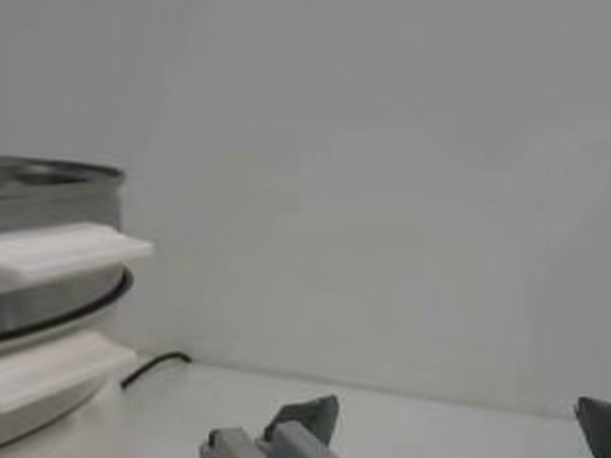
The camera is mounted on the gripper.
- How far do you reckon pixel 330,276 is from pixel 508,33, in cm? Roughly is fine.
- 28 centimetres or so.
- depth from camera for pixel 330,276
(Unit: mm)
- Its depth is about 632 millimetres.
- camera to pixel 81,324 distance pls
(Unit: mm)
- Around 375 millimetres.
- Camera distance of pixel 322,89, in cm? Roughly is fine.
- Around 61 centimetres.
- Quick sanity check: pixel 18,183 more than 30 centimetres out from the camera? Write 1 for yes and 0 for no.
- 1
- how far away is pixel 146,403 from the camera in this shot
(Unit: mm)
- 613 millimetres from the camera.
